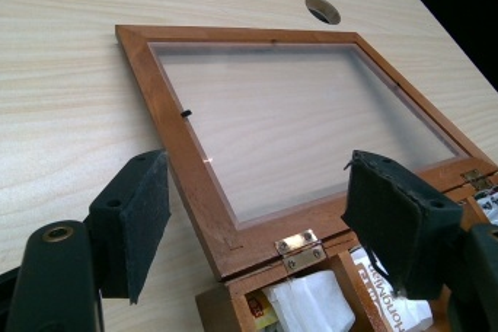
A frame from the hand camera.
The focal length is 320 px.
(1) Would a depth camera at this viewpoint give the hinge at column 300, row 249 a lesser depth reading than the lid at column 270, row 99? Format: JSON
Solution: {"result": "yes"}
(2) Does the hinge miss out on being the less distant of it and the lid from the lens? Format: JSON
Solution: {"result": "no"}
